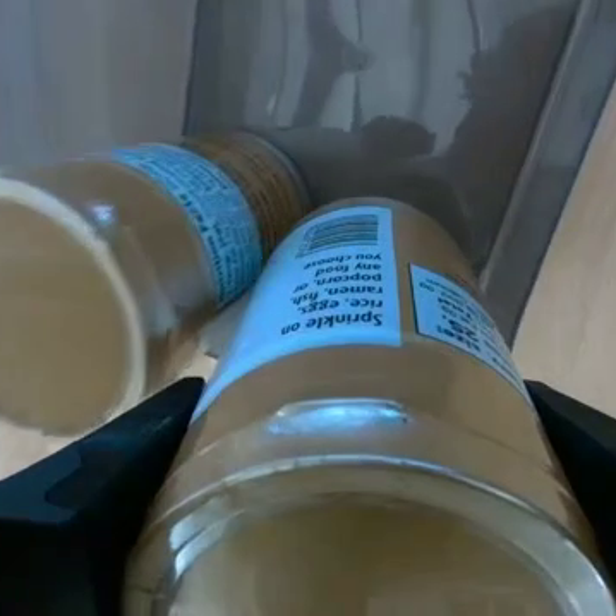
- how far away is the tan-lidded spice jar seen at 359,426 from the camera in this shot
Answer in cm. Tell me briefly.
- 6.1 centimeters, roughly.
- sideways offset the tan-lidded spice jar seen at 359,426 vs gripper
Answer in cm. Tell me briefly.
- It comes to 0.4 centimeters left.
